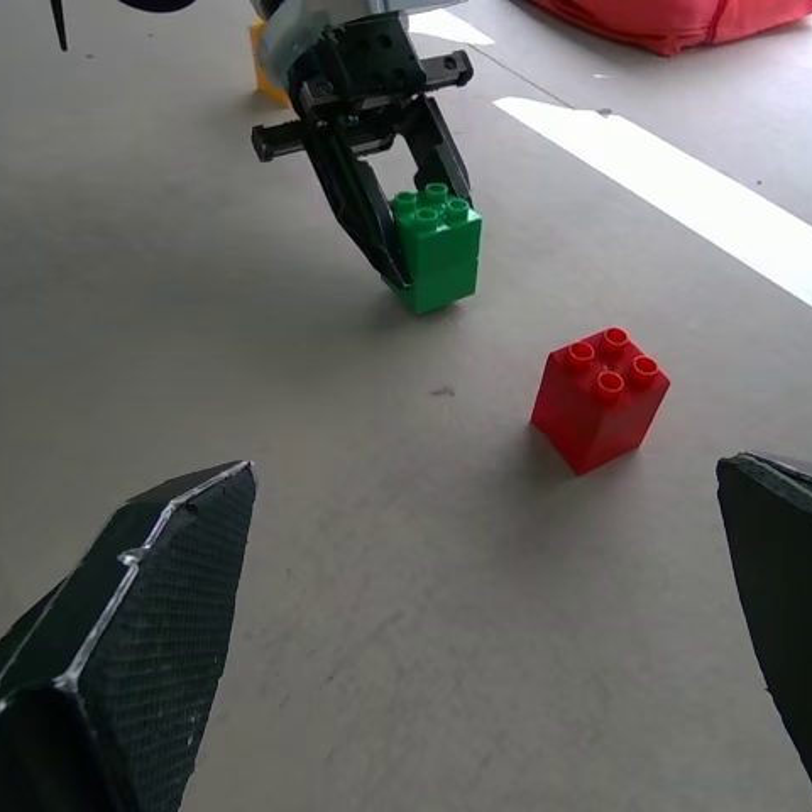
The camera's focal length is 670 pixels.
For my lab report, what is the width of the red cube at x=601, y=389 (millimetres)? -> Roughly 45 millimetres.
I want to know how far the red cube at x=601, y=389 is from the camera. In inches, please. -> The red cube at x=601, y=389 sits about 8.5 inches away.
